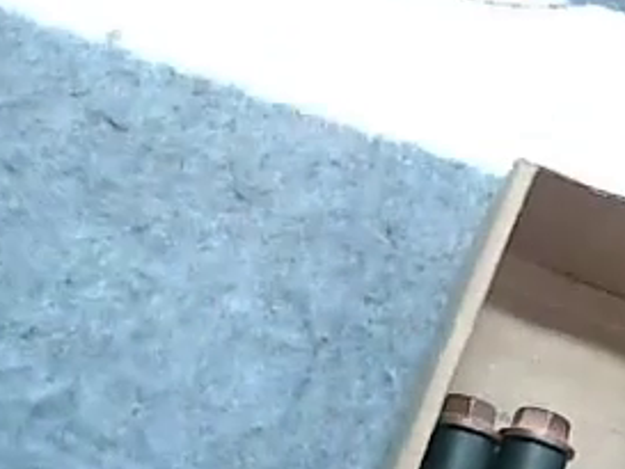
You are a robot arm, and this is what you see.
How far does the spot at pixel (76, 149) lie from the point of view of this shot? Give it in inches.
~12.2 inches
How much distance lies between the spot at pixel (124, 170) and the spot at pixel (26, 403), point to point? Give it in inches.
~2.9 inches
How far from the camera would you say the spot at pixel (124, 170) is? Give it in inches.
~12.1 inches
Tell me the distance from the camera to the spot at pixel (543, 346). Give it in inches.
~11.6 inches
